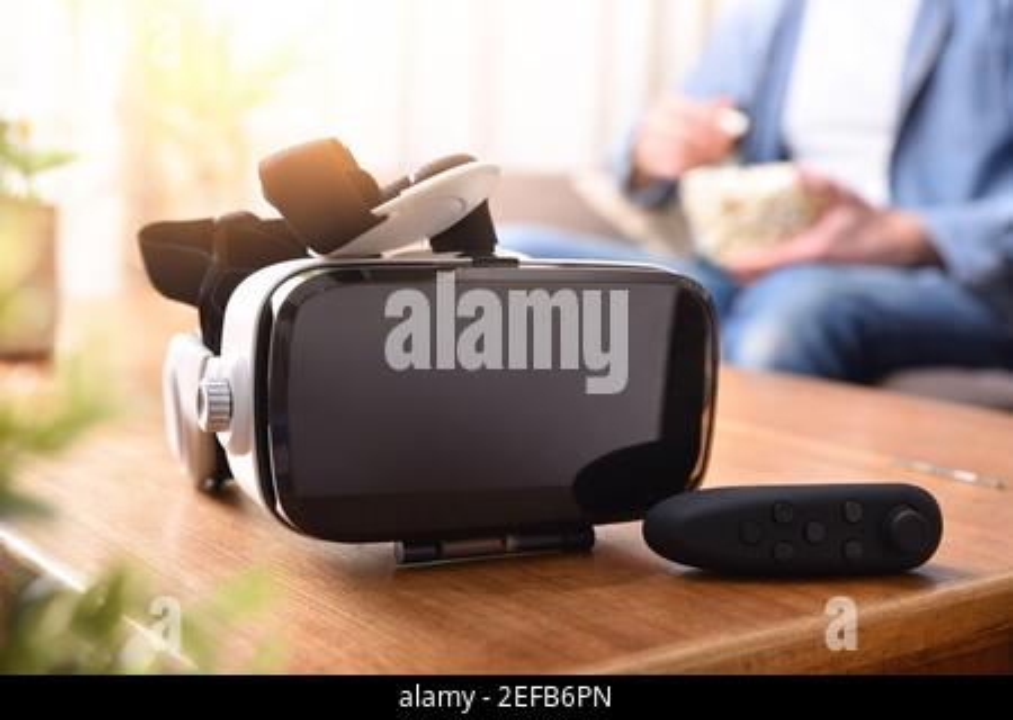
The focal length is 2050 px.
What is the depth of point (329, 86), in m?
2.946
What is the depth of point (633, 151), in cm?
245.9
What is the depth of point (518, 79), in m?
3.209
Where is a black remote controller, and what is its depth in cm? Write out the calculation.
Pixel: (798, 529)
Endpoints: (644, 532), (942, 527)
Apparent size = √((942 - 644)² + (532 - 527)²) = 298 px
Physical size ≈ 12.1 cm
Distance from the camera = focal length · physical size / apparent size = 2050 · 12.1 / 298 = 83.2 cm
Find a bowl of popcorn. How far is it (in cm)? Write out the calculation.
Pixel: (746, 208)
Endpoints: (685, 212), (822, 199)
Apparent size = √((822 - 685)² + (212 - 199)²) = 138 px
Physical size ≈ 15.3 cm
Distance from the camera = focal length · physical size / apparent size = 2050 · 15.3 / 138 = 227.3 cm
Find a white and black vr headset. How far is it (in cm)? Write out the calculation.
Pixel: (424, 365)
Endpoints: (154, 284), (707, 433)
Apparent size = √((707 - 154)² + (433 - 284)²) = 573 px
Physical size ≈ 23.6 cm
Distance from the camera = focal length · physical size / apparent size = 2050 · 23.6 / 573 = 84.4 cm
